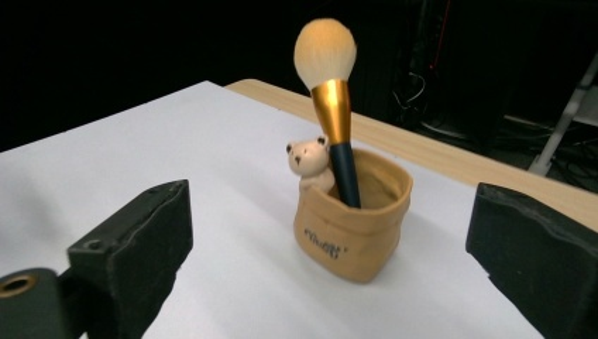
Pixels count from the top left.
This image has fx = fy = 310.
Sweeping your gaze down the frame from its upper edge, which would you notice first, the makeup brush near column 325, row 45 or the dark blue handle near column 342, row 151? the makeup brush
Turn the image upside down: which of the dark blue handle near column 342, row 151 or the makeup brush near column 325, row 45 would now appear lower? the makeup brush
